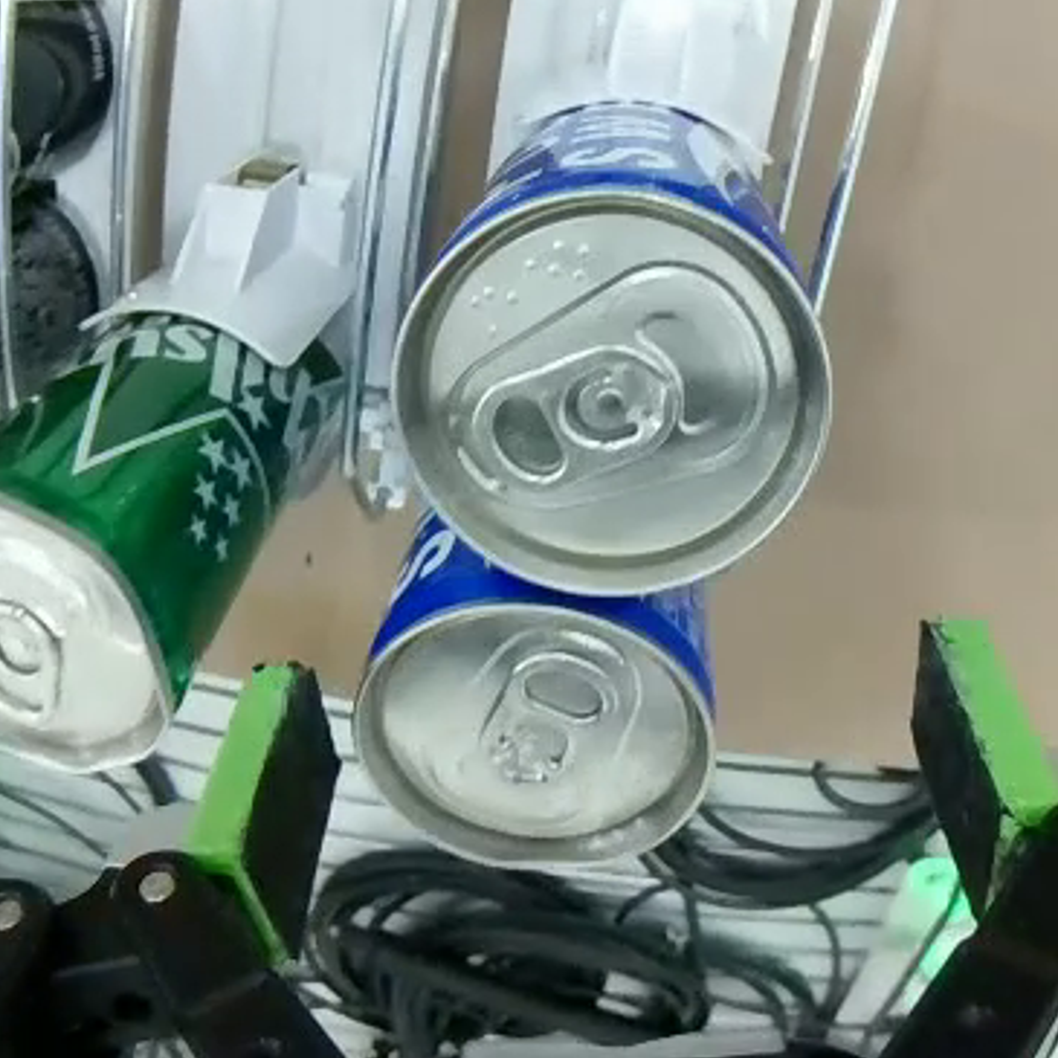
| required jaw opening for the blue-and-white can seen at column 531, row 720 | 0.050 m. |
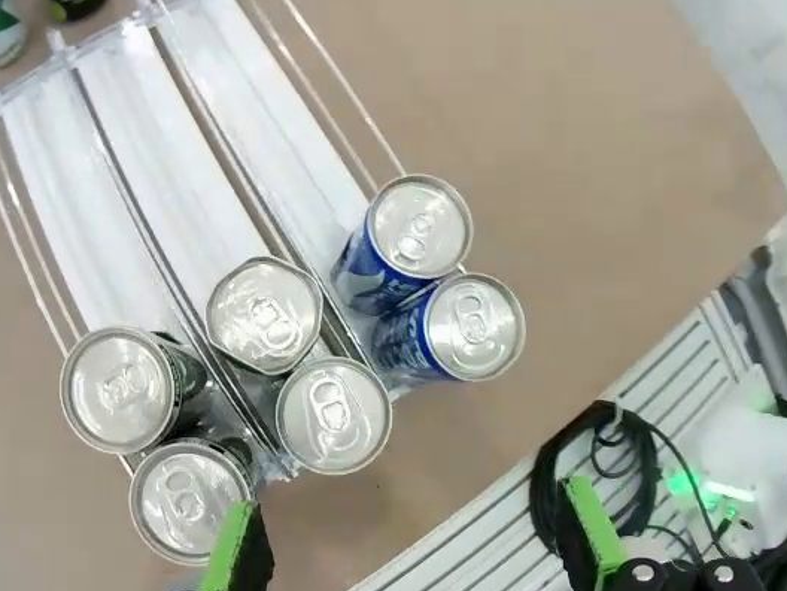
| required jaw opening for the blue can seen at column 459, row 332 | 0.047 m. |
